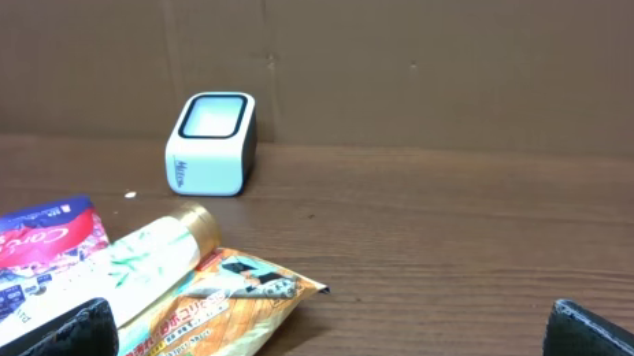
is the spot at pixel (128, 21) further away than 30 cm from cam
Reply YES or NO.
YES
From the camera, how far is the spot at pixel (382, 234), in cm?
44.1 cm
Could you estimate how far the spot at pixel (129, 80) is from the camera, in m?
0.655 m
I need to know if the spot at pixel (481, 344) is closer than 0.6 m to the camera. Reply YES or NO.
YES
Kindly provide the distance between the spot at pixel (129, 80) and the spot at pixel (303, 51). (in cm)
26.7 cm
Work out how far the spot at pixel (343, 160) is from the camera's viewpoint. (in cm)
59.7 cm
